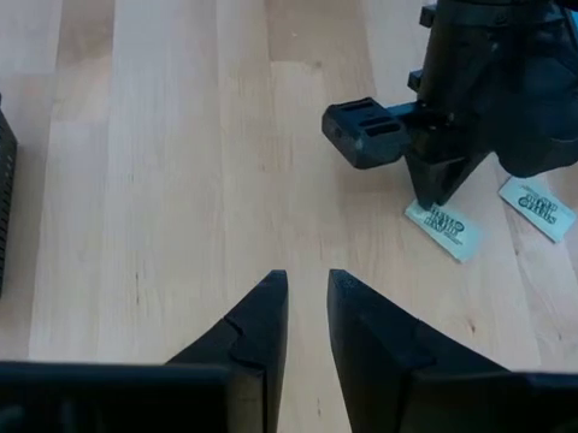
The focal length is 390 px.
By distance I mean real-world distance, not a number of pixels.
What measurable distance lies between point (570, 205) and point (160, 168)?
0.347 meters

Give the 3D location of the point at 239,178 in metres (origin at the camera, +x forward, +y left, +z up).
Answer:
(0.315, 0.041, 0.031)

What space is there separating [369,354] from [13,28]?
41.2 centimetres

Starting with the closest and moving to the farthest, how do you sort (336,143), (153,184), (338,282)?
(338,282) < (336,143) < (153,184)

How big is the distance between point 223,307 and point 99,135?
0.173 m

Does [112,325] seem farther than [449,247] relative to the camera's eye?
No

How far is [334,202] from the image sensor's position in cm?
32.0

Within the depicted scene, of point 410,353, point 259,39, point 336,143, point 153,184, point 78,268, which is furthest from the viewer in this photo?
point 259,39

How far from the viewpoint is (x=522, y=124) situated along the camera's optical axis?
8.79 inches

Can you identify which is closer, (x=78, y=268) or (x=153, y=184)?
(x=78, y=268)

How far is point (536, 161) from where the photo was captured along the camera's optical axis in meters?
0.224

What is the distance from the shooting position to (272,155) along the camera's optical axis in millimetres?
325

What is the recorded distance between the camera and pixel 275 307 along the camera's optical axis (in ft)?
0.263

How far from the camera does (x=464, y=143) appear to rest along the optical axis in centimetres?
26.2

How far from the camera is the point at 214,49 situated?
34.9cm

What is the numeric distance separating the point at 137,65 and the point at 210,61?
0.063 m

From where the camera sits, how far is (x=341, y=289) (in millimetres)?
92

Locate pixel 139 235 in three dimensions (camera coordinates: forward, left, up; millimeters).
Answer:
(290, 115, -14)

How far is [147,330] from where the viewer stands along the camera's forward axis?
270 millimetres

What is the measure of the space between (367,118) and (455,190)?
4.67 inches

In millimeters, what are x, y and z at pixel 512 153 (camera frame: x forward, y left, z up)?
(238, -130, 37)

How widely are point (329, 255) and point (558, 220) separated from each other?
20.0 centimetres

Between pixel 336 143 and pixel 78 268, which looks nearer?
pixel 336 143
